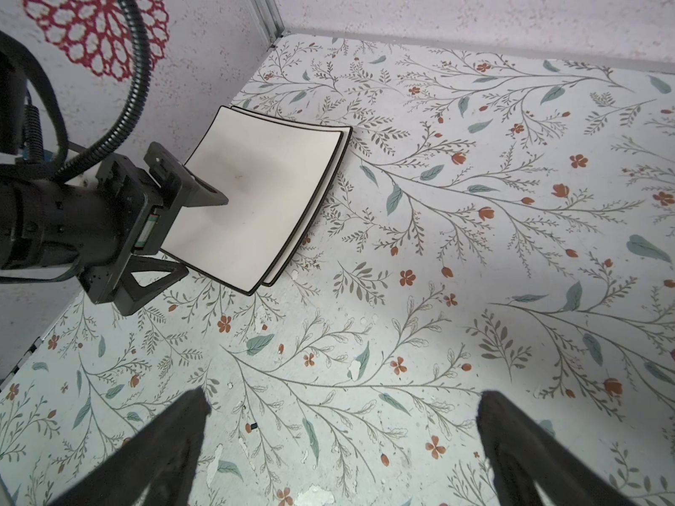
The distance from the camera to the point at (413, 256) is 30 cm.
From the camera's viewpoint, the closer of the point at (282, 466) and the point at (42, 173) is the point at (42, 173).
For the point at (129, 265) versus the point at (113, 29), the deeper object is the point at (113, 29).
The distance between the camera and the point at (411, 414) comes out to 24 cm.
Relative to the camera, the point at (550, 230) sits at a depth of 27 cm.
